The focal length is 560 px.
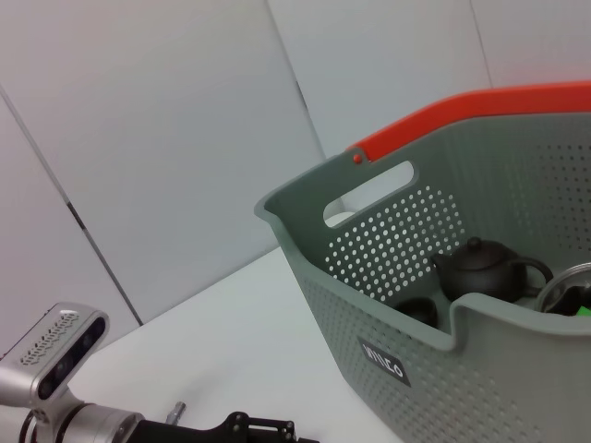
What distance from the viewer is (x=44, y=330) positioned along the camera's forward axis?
0.450 m

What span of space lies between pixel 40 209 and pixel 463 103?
58.4 cm

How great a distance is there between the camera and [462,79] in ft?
1.958

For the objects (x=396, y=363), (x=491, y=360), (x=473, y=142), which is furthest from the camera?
(x=473, y=142)

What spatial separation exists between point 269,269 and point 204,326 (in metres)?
0.143

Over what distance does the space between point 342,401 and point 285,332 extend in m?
0.166

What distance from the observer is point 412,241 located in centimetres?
59.0

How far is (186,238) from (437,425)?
59.5cm

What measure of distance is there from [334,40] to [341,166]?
305 mm

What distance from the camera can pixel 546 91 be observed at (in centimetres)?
48.0

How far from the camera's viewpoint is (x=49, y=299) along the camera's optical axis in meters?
0.824

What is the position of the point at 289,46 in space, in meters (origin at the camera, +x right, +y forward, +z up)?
(-0.018, 0.868, 0.274)

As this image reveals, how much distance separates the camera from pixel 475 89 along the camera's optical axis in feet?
1.926

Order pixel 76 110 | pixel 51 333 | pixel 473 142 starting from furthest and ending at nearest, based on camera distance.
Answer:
pixel 76 110, pixel 473 142, pixel 51 333

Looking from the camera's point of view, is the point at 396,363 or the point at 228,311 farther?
the point at 228,311

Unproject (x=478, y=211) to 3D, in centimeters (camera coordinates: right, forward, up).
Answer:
(18.9, 59.8, 1.2)

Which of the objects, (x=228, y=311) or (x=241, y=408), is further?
(x=228, y=311)

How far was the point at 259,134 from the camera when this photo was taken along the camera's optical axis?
88.7cm

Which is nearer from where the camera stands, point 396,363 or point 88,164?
point 396,363

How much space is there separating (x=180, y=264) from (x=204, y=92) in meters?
0.269

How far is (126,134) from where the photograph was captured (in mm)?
810

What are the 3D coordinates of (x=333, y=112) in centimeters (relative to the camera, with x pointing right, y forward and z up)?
(5.1, 87.4, 17.4)

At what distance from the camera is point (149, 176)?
0.836 m
